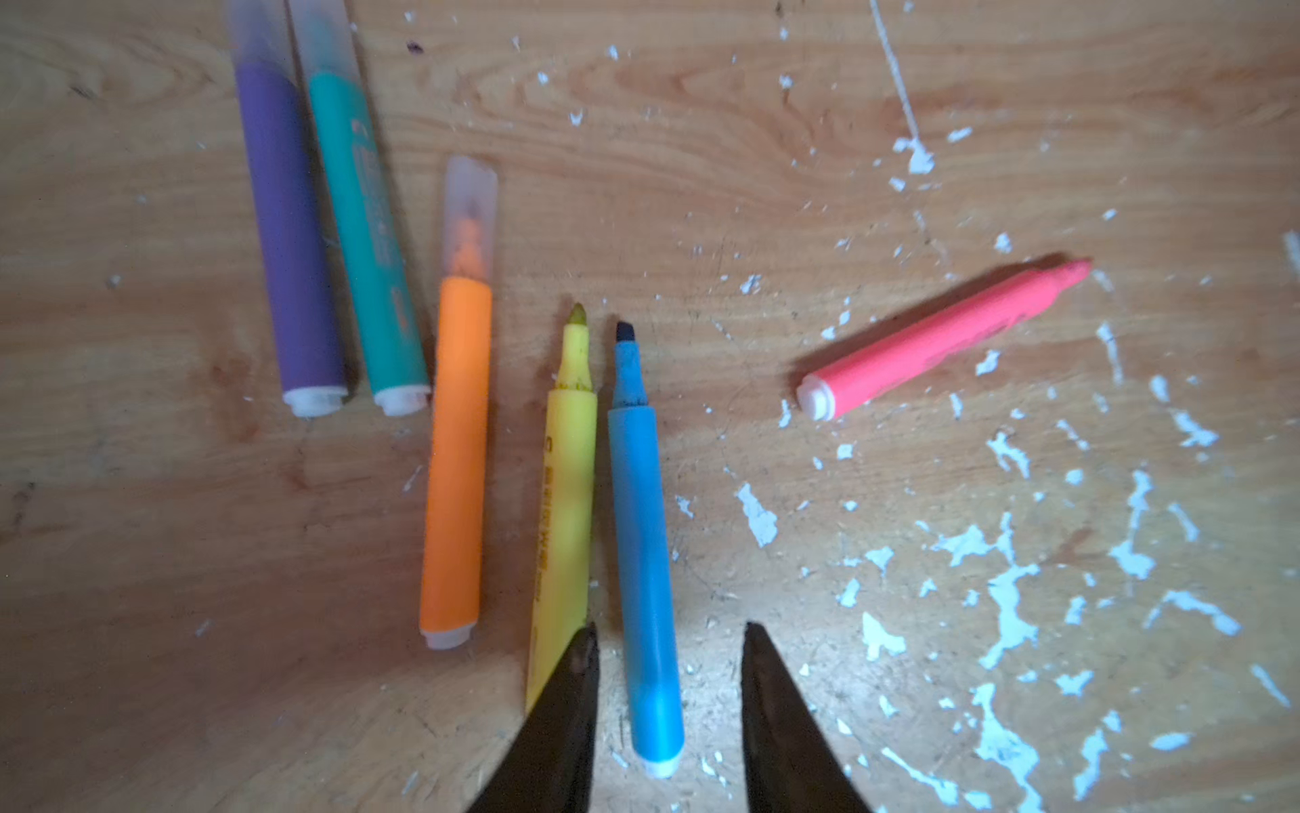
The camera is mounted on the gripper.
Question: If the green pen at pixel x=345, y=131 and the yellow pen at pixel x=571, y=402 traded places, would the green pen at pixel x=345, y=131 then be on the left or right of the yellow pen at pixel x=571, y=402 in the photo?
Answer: Right

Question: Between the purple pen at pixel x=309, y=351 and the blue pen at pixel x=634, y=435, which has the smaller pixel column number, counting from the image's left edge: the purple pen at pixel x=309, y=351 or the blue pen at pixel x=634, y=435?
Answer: The purple pen

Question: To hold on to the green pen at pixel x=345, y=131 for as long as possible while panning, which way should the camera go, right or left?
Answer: Left

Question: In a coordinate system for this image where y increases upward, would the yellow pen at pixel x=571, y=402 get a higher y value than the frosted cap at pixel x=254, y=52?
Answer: No

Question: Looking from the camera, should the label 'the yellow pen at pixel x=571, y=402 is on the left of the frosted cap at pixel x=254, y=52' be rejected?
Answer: Yes

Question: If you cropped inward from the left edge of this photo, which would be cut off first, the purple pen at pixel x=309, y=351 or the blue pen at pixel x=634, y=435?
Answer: The purple pen

